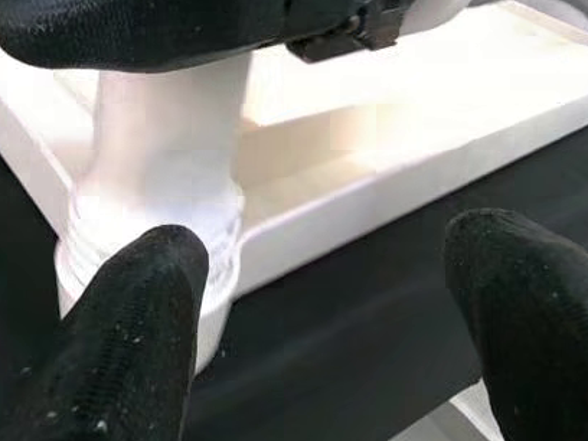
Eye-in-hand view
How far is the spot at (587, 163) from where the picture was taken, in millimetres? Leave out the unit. 385
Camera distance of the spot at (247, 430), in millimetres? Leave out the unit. 230
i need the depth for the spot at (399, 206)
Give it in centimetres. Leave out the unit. 29.0
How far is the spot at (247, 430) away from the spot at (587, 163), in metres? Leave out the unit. 0.288
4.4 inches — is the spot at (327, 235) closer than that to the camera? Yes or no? no
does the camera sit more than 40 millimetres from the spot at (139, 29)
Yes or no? yes
